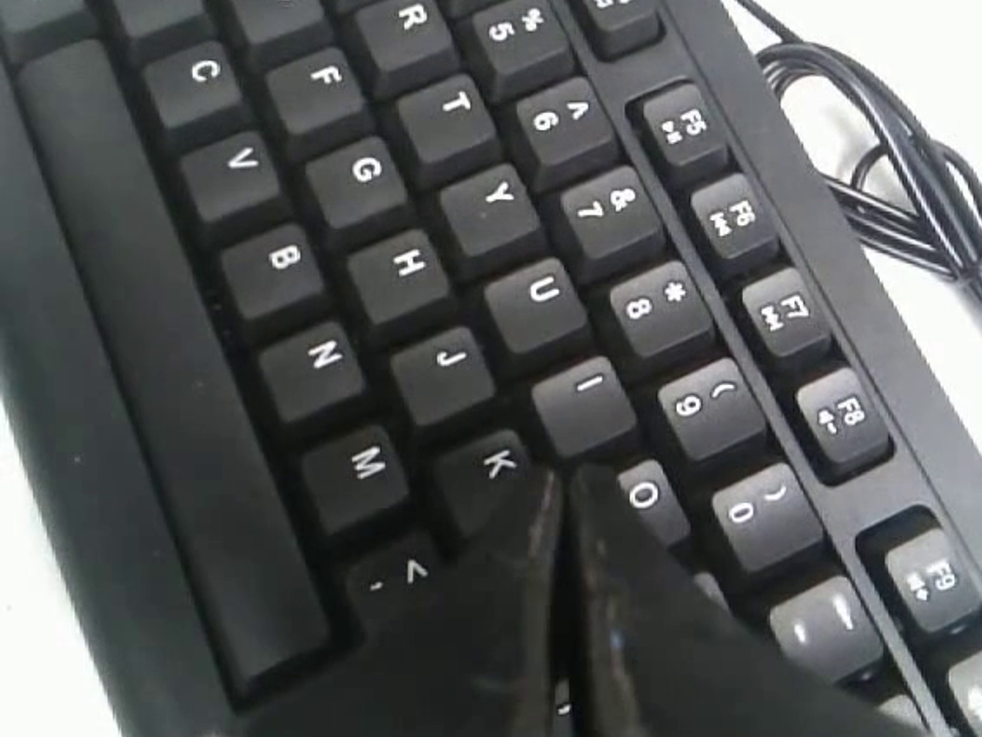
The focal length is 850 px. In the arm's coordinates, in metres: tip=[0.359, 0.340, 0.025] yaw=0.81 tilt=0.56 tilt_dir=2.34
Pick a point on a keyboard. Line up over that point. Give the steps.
Keyboard: pixel (314, 214)
Going straight down, the gripper lands at: (560, 568)
Offset right in the image ≈ -0.042 m
Offset up in the image ≈ 0.058 m
Image right, in the arm's axes = (cos(yaw), sin(yaw)) = (cos(0.81), sin(0.81)) = (0.689, 0.724)
Image up, in the arm's axes = (-sin(yaw), cos(yaw)) = (-0.724, 0.689)
Move = offset right * image right + offset up * image up = -0.042 * (0.689, 0.724) + 0.058 * (-0.724, 0.689) = (-0.071, 0.010) m
New position = tip + move = (0.359, 0.340) + (-0.071, 0.010) = (0.288, 0.350) m
Length of the move = sqrt((-0.071)^2 + 0.010^2) = 0.072 m
Lined up already (within 0.02 m)? 0.072 >= 0.02, so no
